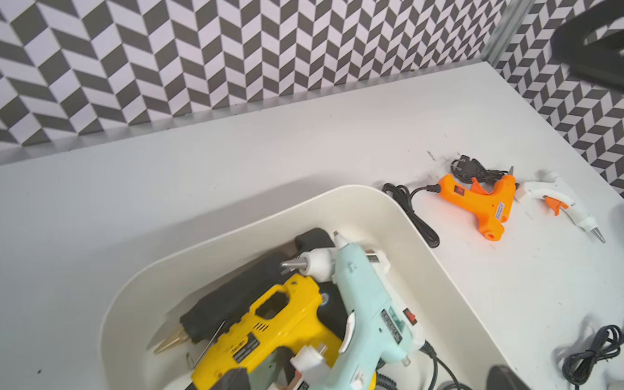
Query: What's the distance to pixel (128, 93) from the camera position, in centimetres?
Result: 39.2
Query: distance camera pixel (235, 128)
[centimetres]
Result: 43.1
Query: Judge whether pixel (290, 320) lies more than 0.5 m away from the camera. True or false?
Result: false
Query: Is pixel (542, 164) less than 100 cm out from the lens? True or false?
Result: true
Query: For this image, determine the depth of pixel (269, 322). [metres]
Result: 0.250
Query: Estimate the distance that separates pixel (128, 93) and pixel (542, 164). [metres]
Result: 0.632
